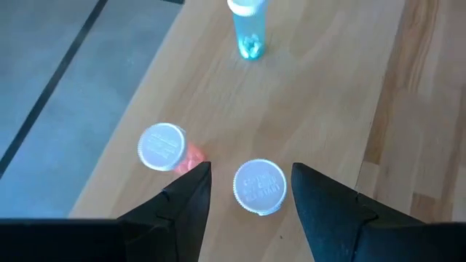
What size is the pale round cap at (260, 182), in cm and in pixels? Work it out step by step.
Physical size: about 2.7 cm
Opposite edges: (260, 159), (260, 215)
Size in pixels = 215 - 159 = 56 px
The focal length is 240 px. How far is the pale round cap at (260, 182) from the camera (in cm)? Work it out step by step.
Distance = focal length * physical size / size in pixels = 240 * 2.7 / 56 = 11.6 cm
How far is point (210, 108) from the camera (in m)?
0.200
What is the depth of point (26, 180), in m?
1.291
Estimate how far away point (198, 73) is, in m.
0.212
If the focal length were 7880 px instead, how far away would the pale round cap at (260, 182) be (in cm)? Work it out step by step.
Distance = focal length * physical size / size in pixels = 7880 * 2.7 / 56 = 379.9 cm
